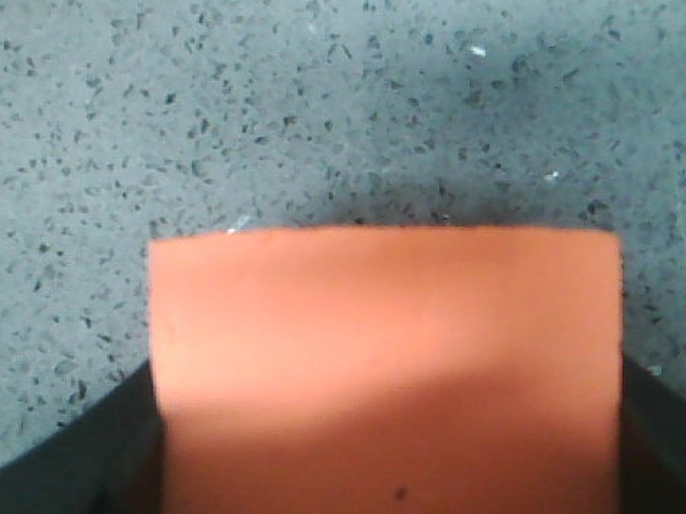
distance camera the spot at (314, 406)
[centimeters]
Roughly 8.5 centimeters.

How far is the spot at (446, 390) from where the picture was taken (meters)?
Roughly 0.085 meters.

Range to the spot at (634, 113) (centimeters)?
Roughly 15.1 centimeters.

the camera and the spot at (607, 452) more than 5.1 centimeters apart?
Yes.

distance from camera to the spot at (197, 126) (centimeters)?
Roughly 15.6 centimeters.

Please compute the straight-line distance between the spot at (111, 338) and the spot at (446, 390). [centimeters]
Roughly 8.9 centimeters.

